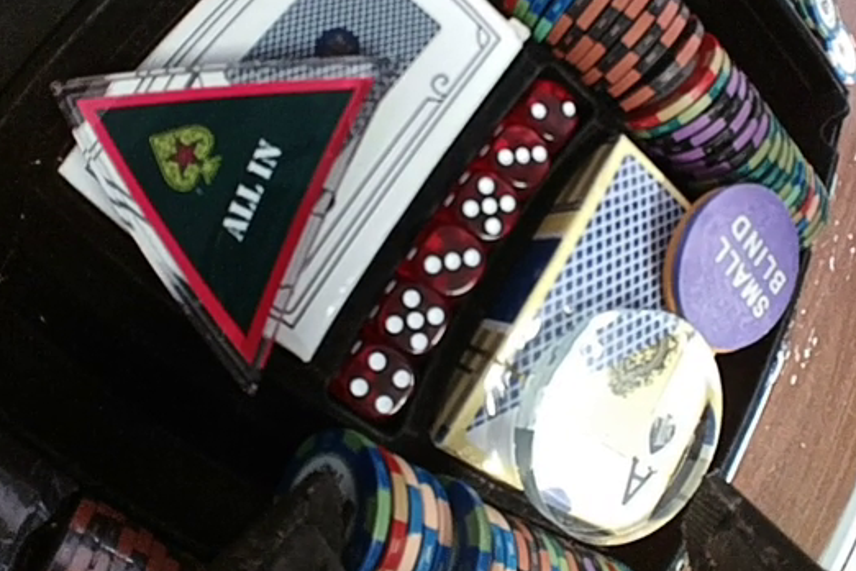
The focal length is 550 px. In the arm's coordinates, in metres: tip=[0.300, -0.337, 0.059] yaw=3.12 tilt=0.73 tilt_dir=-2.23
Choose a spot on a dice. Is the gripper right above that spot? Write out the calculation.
Dice: pixel (374, 381)
Where the gripper would land: (468, 473)
Gap right in the image ~ -0.019 m
Gap up in the image ~ 0.021 m
Image right, in the arm's axes = (cos(yaw), sin(yaw)) = (cos(3.12), sin(3.12)) = (-1.000, 0.022)
Image up, in the arm's axes = (-sin(yaw), cos(yaw)) = (-0.022, -1.000)
Move = gap right * image right + gap up * image up = -0.019 * (-1.000, 0.022) + 0.021 * (-0.022, -1.000) = (0.019, -0.021) m
New position = tip + move = (0.300, -0.337) + (0.019, -0.021) = (0.319, -0.358) m
Length of the move = sqrt(0.019**2 + (-0.021)**2) = 0.028 m
Lined up (within 0.02 m)? 0.028 >= 0.02, so no
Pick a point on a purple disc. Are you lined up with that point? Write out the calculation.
Purple disc: pixel (735, 266)
Where the gripper would land: (468, 473)
Gap right in the image ~ 0.073 m
Gap up in the image ~ 0.047 m
Image right, in the arm's axes = (cos(yaw), sin(yaw)) = (cos(3.12), sin(3.12)) = (-1.000, 0.022)
Image up, in the arm's axes = (-sin(yaw), cos(yaw)) = (-0.022, -1.000)
Move = gap right * image right + gap up * image up = 0.073 * (-1.000, 0.022) + 0.047 * (-0.022, -1.000) = (-0.074, -0.045) m
New position = tip + move = (0.300, -0.337) + (-0.074, -0.045) = (0.226, -0.382) m
Length of the move = sqrt((-0.074)**2 + (-0.045)**2) = 0.087 m
Lined up (within 0.02 m)? 0.087 >= 0.02, so no
